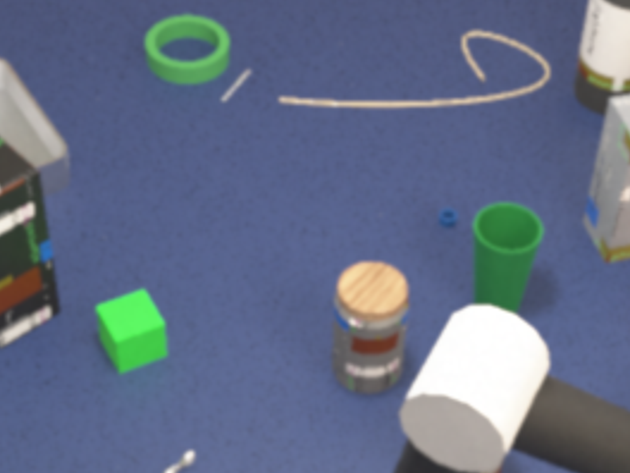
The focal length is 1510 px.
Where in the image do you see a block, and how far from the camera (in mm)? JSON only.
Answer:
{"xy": [132, 330], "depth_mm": 1457}

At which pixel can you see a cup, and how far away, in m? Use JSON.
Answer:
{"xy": [497, 266], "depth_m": 1.471}

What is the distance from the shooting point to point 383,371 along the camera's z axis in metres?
1.44

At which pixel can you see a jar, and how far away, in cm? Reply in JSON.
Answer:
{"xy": [368, 328], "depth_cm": 139.4}

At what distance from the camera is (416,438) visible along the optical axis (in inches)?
36.32

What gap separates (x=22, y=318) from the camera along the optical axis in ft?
4.91

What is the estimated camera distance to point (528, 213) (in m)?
1.49

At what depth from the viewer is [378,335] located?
55.18 inches

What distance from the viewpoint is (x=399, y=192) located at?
1.67 meters
